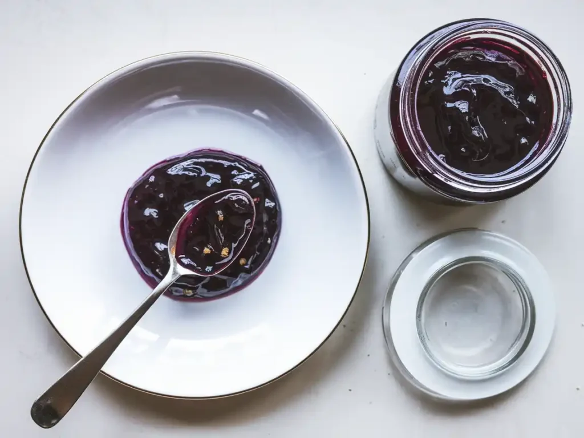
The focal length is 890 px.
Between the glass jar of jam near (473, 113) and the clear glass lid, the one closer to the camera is the glass jar of jam.
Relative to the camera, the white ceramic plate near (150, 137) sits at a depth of 43.3 centimeters.
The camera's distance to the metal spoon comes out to 39.7 centimeters.
